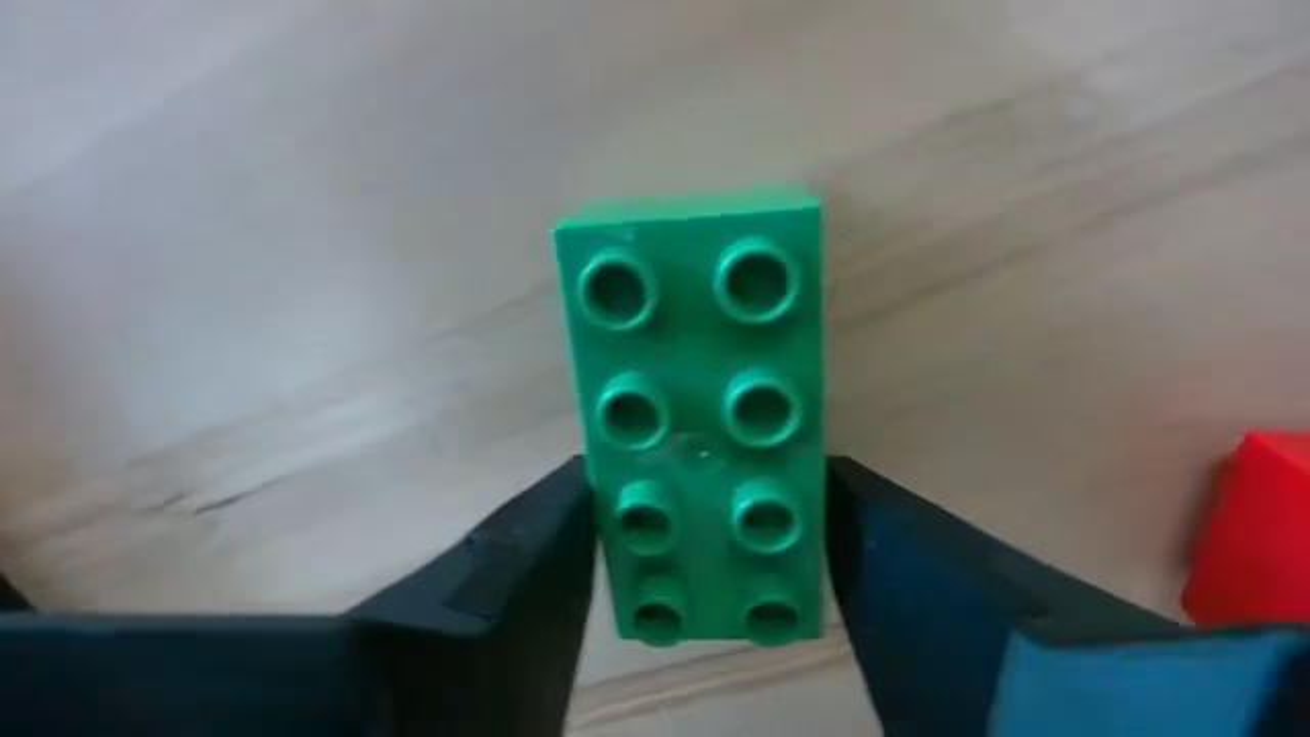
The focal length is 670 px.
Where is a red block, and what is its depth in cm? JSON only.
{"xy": [1249, 584], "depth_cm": 9.3}
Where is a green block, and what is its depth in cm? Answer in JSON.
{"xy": [688, 273], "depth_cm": 7.6}
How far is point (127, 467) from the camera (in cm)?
12.2
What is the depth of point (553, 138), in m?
0.091
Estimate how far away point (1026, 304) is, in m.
0.092
